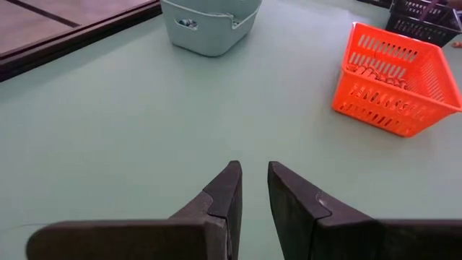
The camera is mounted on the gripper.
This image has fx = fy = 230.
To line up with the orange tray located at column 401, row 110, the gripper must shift right.
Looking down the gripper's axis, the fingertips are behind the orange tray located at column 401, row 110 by 13.6 cm.
